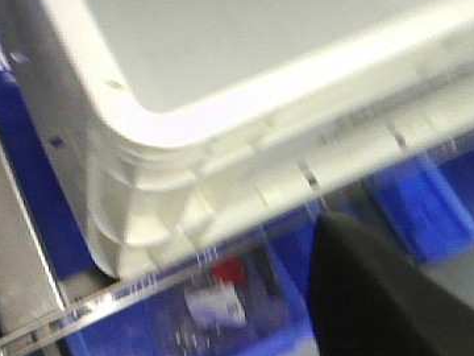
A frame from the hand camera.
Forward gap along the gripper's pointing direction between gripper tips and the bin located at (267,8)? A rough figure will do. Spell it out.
forty-one centimetres
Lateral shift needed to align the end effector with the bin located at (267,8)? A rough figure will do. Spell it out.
ten centimetres to the right
